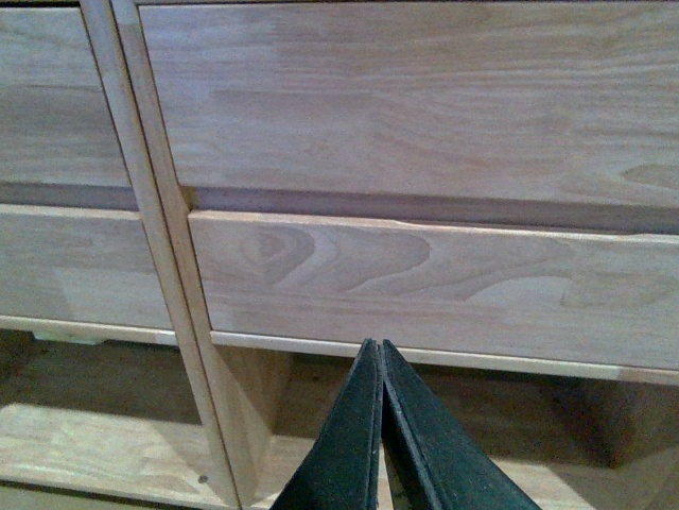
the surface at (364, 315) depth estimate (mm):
417
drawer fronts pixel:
(424, 276)
